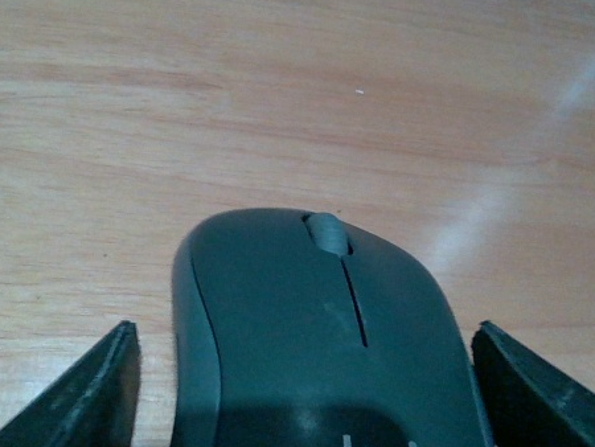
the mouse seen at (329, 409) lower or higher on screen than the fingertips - lower
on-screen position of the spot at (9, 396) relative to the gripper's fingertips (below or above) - below
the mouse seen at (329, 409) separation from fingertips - 0.8 in
